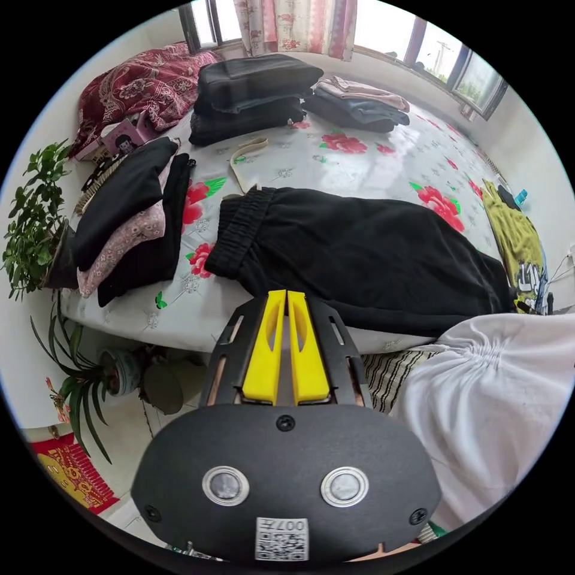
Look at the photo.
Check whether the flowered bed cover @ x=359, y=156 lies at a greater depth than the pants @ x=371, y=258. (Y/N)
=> Y
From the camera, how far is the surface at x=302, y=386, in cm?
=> 6.3 centimetres
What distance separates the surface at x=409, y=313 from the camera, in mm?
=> 266 millimetres
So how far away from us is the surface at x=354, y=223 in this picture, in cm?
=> 29.7 centimetres
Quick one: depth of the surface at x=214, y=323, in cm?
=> 28.0 centimetres
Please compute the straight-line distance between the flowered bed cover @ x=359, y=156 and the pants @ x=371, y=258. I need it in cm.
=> 36.0 centimetres
